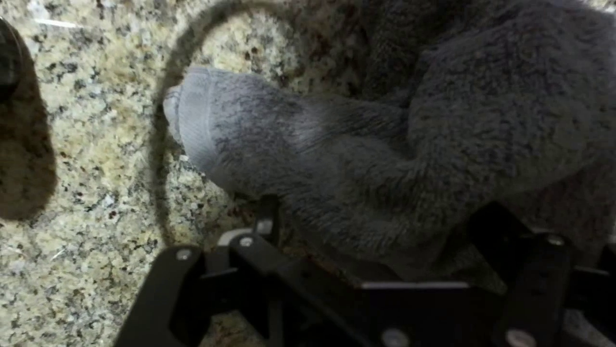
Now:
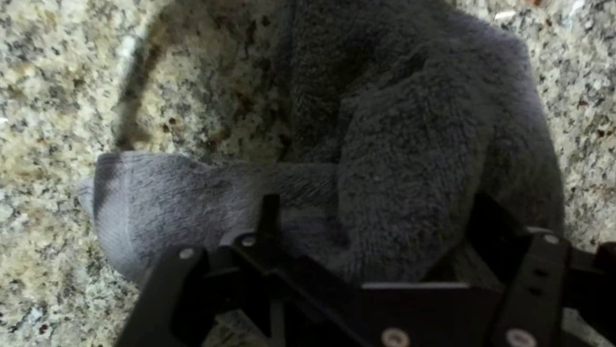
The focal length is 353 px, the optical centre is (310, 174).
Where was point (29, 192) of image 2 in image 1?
[121, 91]
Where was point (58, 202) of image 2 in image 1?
[144, 106]
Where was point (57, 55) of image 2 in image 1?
out of view
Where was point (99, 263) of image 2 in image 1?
[168, 168]
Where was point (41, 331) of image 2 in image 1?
[110, 216]
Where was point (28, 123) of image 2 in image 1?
[131, 28]
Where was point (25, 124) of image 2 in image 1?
[128, 29]
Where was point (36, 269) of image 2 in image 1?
[116, 161]
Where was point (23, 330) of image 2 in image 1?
[96, 212]
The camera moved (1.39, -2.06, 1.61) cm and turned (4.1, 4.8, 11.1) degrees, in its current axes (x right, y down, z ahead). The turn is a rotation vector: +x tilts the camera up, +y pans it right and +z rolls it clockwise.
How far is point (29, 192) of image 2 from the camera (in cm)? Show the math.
In image 1: (121, 91)
Lens distortion: small
With the camera's turn undone = (121, 91) rotated by (-4.1, -4.8, -11.1) degrees = (73, 156)
Disparity in x = 73 - 29 = 44 px
Pixels from centre = 73 - 310 = -237 px
Depth = (focal length × move right - pixels from centre × move ahead) / disparity = (353 × 1.39 - (-237) × 1.61) / 44 = (490.67 - (-381.57)) / 44 = 872.24 / 44 = 19.8 cm
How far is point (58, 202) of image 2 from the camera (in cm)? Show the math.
In image 1: (144, 106)
Lens distortion: small
With the camera's turn undone = (144, 106) rotated by (-4.1, -4.8, -11.1) degrees = (100, 166)
Disparity in x = 100 - 58 = 42 px
Pixels from centre = 100 - 310 = -210 px
Depth = (focal length × move right - pixels from centre × move ahead) / disparity = (353 × 1.39 - (-210) × 1.61) / 42 = (490.67 - (-338.1)) / 42 = 828.77 / 42 = 19.7 cm
